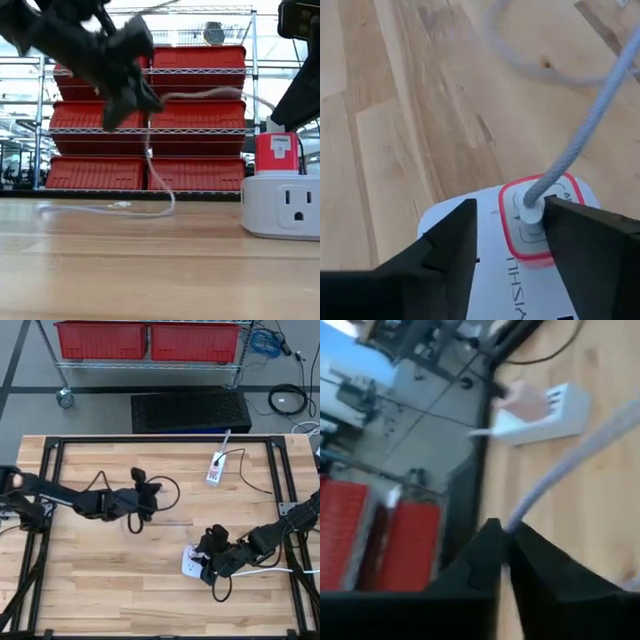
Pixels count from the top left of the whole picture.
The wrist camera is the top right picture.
Determine the displacement, expressed in the gripper frame, that brings the fingertips to the charger at <511, 232>.
2mm to the right, then 14mm down, then 7mm forward.
